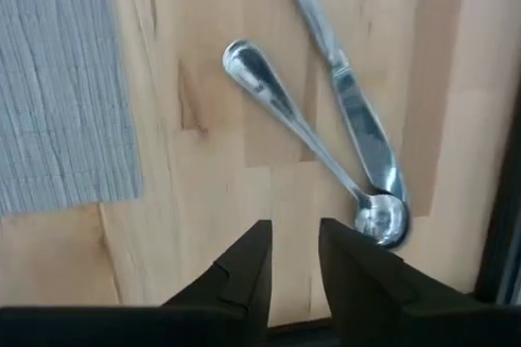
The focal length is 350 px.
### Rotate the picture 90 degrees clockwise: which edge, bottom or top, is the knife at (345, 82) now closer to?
Bottom.

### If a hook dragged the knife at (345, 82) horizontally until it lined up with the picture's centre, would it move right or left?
Left.

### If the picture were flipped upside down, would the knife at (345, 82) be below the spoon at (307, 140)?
Yes.

